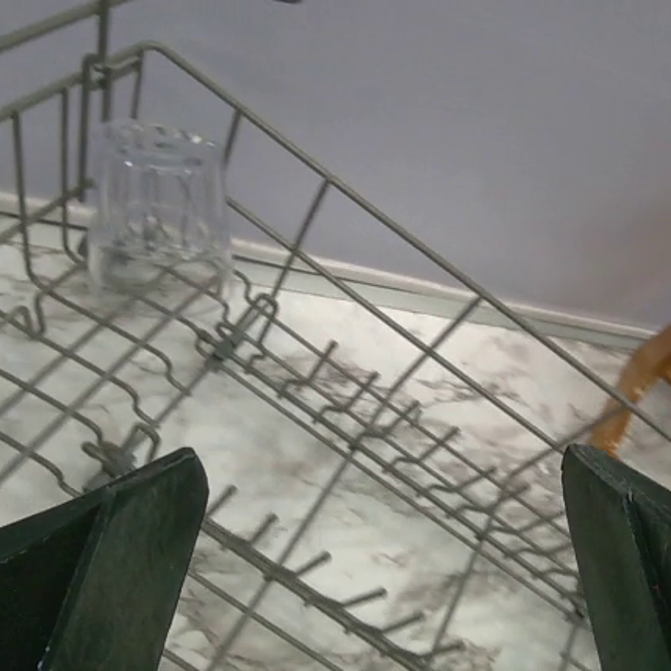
How far away from the fingertips is the dish rack at (43, 394)? Tell me briefly.

The gap from the gripper tips to the dish rack at (43, 394) is around 11.9 inches.

